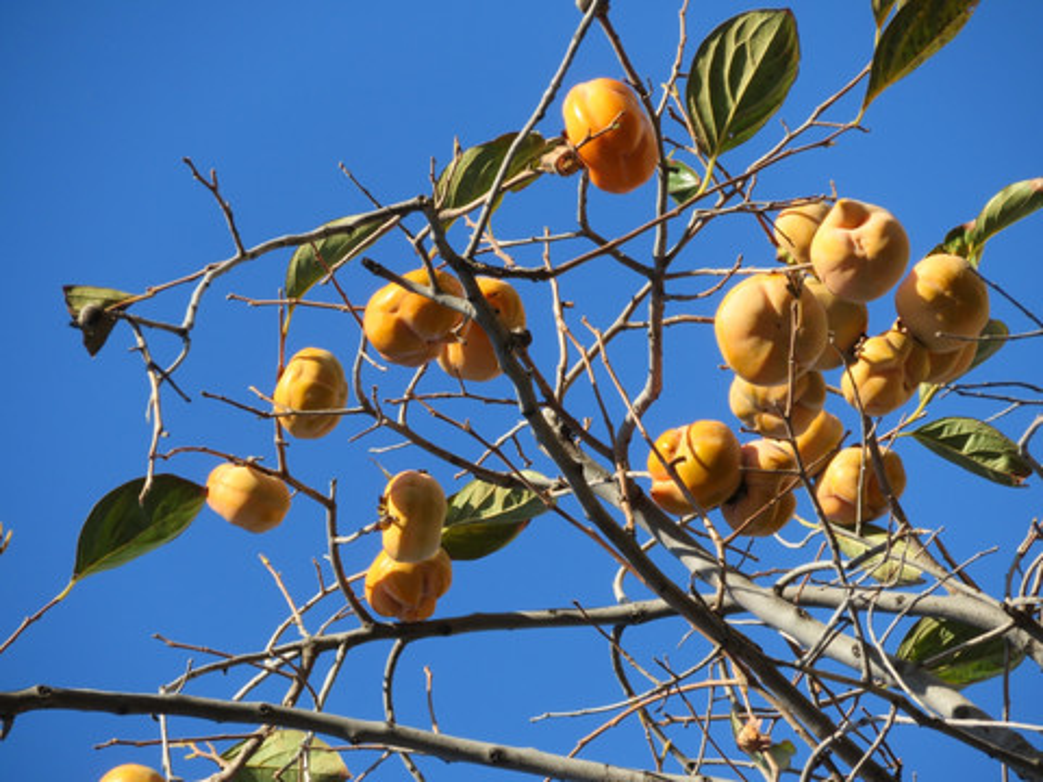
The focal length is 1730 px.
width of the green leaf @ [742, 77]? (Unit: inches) 2.3 inches
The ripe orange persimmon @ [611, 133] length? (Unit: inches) 2.7 inches
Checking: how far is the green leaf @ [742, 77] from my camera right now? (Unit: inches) 40.4 inches
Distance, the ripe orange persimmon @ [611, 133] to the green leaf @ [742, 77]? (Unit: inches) 3.3 inches
